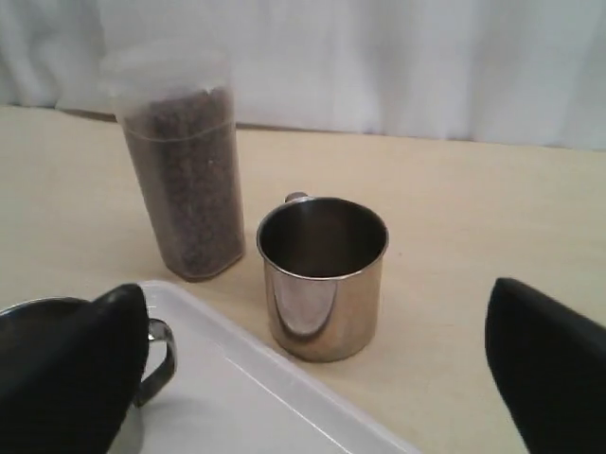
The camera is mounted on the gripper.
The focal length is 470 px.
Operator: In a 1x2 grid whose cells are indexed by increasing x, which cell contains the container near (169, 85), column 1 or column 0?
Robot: column 0
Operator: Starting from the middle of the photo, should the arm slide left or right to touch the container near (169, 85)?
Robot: left
